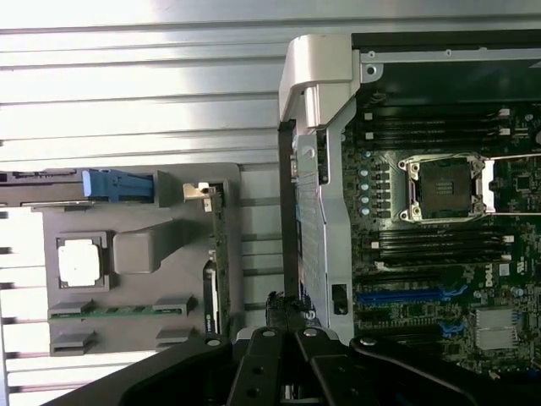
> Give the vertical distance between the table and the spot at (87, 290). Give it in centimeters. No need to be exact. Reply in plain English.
Its height is 2 cm.
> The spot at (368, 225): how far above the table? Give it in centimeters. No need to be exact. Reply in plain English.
It's 2 cm up.
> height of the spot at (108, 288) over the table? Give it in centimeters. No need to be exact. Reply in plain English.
It's 2 cm up.
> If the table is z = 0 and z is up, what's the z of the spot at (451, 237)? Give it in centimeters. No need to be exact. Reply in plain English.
Its height is 2 cm.
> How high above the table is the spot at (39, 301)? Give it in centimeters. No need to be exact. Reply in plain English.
It's 0 cm up.
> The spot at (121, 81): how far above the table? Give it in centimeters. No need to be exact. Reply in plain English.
Its height is 0 cm.
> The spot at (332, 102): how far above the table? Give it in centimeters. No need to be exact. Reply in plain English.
Its height is 17 cm.
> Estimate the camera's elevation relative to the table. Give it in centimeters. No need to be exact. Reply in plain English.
It's 38 cm up.
